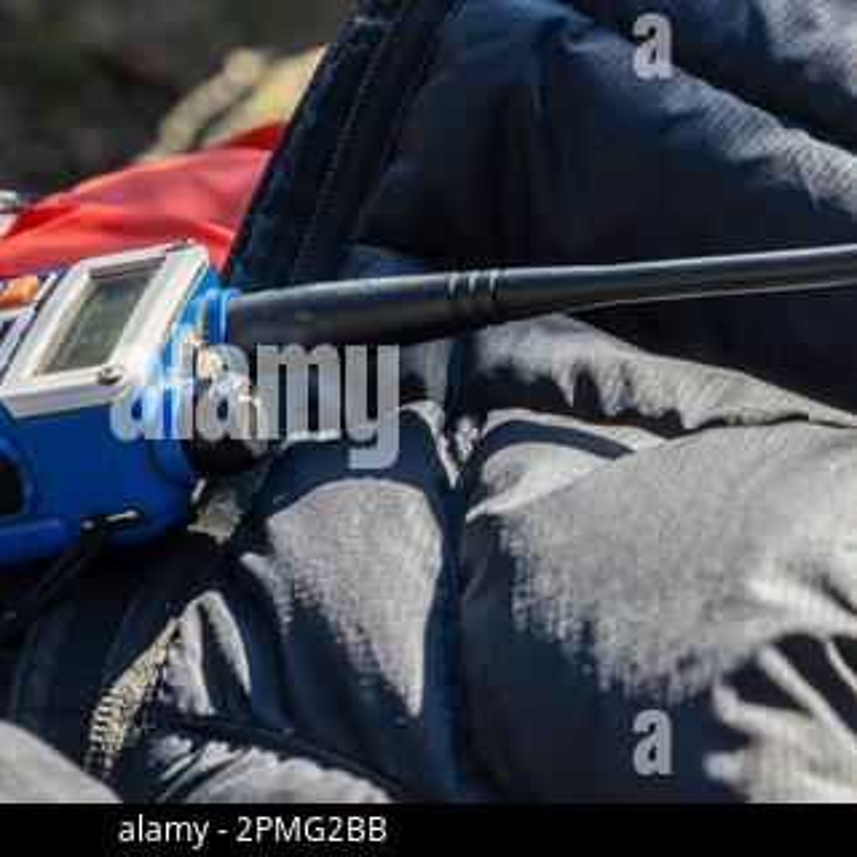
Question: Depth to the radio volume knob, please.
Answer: Around 657 millimeters.

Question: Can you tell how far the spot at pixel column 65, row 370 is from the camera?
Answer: Roughly 656 millimeters from the viewpoint.

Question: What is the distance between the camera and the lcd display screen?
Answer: Depth: 677 millimeters.

